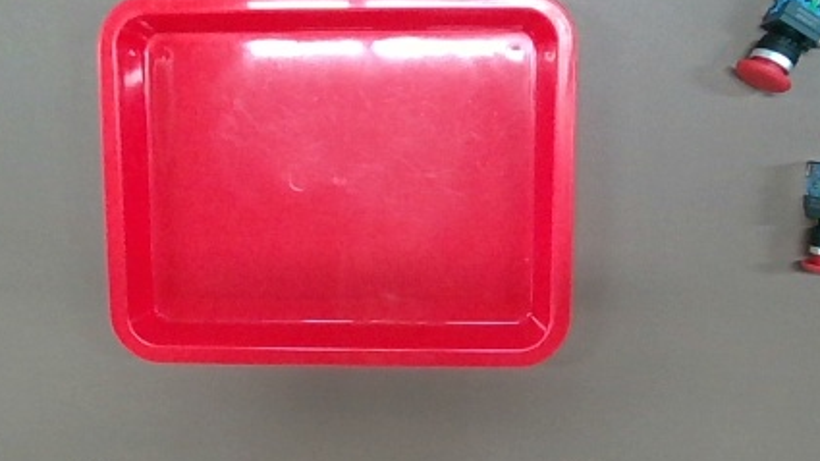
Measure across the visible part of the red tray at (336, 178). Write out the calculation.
Real span: about 33.1 cm
Edge pixels: (103, 177), (574, 177)
Apparent span = 574 - 103 = 471 px
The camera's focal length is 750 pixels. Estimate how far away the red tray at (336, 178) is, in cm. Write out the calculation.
Depth = focal length * real span / apparent span = 750 * 33.1 / 471 = 52.7 cm
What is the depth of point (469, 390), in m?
0.589
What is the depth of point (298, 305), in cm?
58.4
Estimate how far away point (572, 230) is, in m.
0.529
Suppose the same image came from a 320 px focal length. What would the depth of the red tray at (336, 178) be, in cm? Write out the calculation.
Depth = focal length * real span / apparent span = 320 * 33.1 / 471 = 22.5 cm
